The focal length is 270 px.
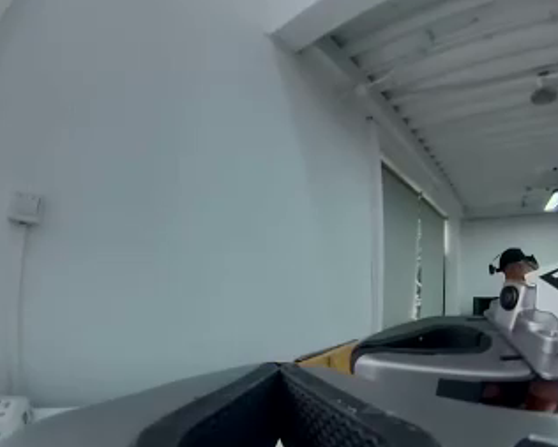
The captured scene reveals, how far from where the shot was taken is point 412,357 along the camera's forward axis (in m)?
0.140

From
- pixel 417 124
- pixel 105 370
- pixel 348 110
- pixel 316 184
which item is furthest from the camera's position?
pixel 417 124

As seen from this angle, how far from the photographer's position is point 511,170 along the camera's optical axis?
2744 mm

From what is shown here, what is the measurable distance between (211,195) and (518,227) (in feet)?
16.708

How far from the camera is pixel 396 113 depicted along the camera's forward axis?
216.4cm

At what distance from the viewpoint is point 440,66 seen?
1.591 m

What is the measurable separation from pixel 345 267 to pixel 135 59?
4.750 ft

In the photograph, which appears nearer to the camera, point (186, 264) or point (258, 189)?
point (186, 264)

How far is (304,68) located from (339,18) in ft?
1.132

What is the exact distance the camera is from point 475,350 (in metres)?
0.136

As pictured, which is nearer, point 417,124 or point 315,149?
point 315,149

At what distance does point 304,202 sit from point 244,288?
1.795 feet

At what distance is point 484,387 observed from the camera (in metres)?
0.114

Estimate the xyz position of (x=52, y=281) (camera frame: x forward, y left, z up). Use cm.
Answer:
(56.4, 60.1, -14.7)

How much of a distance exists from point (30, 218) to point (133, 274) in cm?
32.7

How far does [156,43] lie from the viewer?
2.715ft

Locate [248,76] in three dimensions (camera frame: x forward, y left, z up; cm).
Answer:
(113.4, 13.6, 67.0)

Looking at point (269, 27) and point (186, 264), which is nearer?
point (186, 264)

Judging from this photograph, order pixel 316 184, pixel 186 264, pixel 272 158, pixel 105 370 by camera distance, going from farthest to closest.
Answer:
pixel 316 184
pixel 272 158
pixel 186 264
pixel 105 370

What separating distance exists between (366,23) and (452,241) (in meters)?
4.113

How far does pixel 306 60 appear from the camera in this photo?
4.839 feet

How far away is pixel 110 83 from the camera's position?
2.334 feet

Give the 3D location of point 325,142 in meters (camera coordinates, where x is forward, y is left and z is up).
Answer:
(1.517, -0.272, 0.474)
